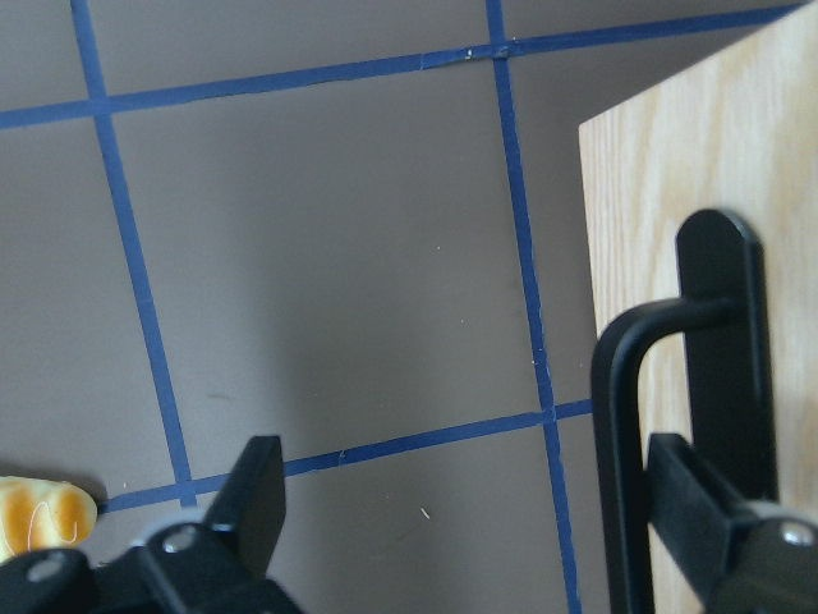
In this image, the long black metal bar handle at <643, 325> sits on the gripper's right.
